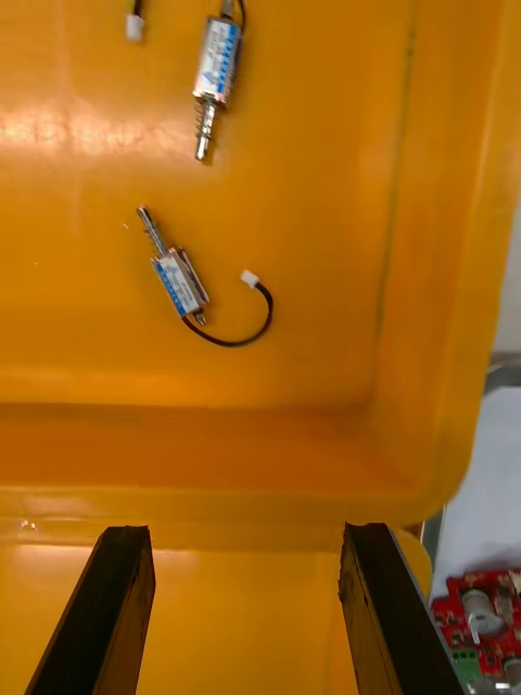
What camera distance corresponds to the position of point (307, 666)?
28.5 cm

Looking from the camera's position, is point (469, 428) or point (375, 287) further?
point (375, 287)

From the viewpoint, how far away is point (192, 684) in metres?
0.29

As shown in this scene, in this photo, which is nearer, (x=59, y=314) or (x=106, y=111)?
(x=106, y=111)

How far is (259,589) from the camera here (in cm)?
26.6

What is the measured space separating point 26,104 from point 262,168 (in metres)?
0.11

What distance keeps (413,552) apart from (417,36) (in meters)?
0.22

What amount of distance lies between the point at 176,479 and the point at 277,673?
20.9cm

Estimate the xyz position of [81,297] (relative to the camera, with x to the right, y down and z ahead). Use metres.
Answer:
(-0.085, -0.020, 0.214)

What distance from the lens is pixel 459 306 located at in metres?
0.15

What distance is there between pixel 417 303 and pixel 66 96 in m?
0.18

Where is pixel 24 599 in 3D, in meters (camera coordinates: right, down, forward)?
(-0.142, 0.166, 0.266)

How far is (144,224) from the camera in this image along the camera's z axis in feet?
0.66

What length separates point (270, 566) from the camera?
26.1 centimetres

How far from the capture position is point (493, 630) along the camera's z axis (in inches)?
10.59

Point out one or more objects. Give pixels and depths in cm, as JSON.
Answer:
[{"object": "yellow bin", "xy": [326, 163], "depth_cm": 19.8}]

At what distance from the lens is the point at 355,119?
0.19 m

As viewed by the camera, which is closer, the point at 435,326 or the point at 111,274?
the point at 435,326
